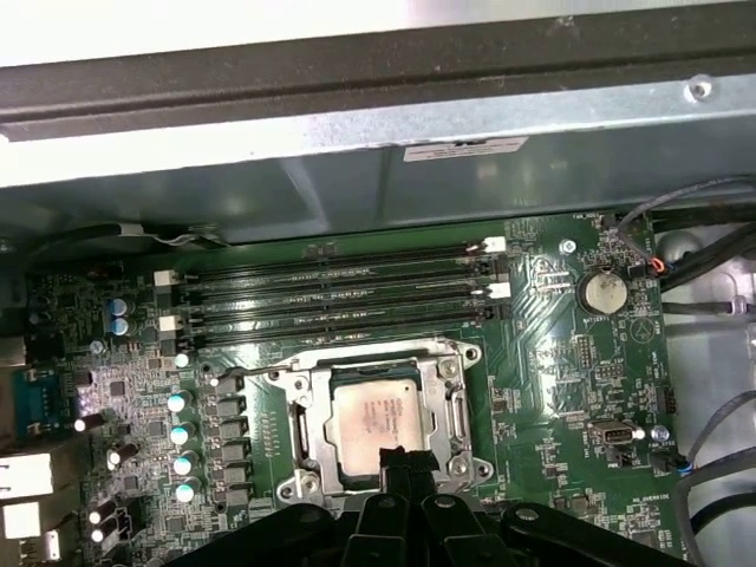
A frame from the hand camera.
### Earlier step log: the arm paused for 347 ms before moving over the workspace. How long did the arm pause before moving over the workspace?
The arm paused for 347 ms.

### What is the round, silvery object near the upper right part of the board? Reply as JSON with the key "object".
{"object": "coin battery"}

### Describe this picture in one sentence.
A black gripper reaches over a green circuit board with a processor in its socket, mounted inside a metal computer case.

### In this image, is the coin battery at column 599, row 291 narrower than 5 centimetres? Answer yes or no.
Yes

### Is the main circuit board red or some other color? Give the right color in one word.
Green

